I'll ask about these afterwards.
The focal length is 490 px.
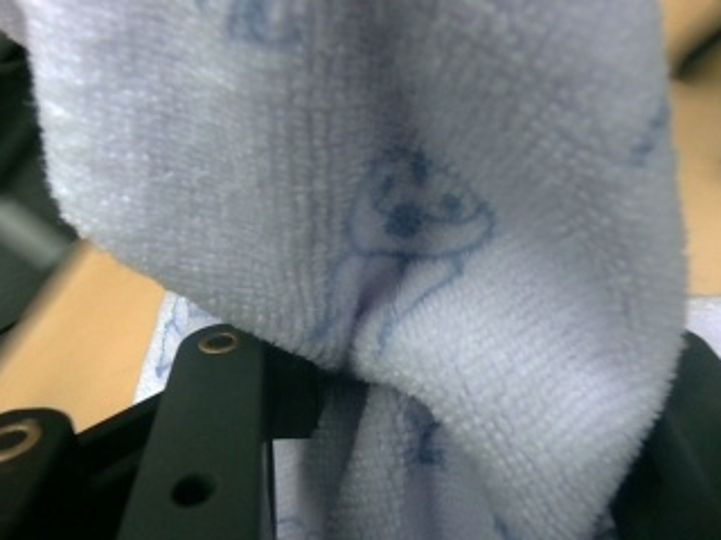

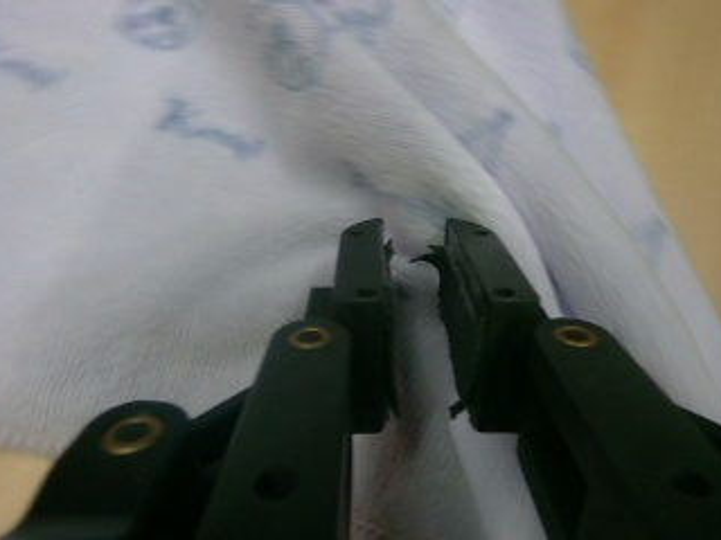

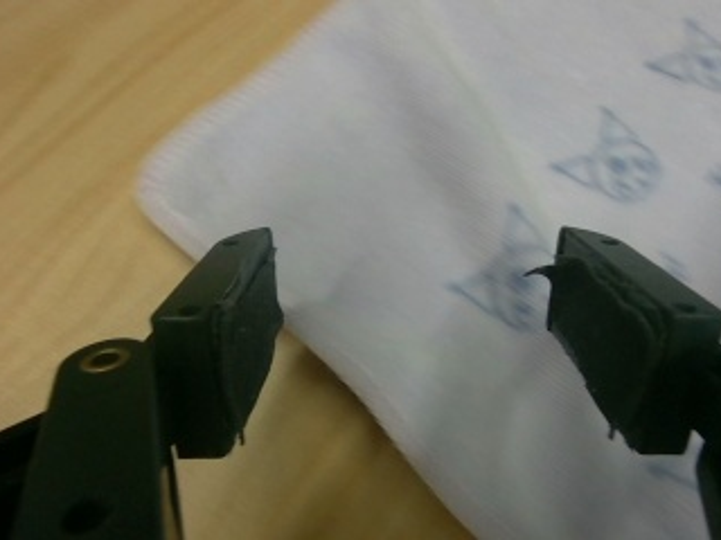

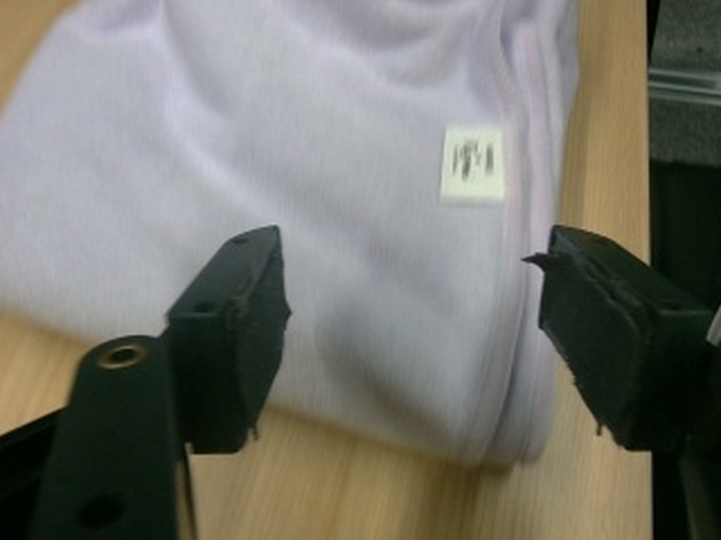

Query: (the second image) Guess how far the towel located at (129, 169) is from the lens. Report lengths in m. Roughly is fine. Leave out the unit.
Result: 0.12
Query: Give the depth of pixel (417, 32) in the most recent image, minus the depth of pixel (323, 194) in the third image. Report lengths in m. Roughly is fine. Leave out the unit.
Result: 0.07
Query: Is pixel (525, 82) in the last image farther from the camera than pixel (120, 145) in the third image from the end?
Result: yes
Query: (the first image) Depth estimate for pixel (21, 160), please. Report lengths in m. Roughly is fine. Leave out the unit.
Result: 1.51
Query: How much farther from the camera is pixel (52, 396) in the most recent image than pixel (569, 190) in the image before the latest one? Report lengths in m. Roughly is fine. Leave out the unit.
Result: 0.04
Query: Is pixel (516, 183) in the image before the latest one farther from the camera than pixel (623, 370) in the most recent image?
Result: yes
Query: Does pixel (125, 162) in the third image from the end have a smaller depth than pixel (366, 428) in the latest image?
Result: yes
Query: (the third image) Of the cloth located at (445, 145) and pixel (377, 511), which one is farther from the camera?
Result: cloth located at (445, 145)
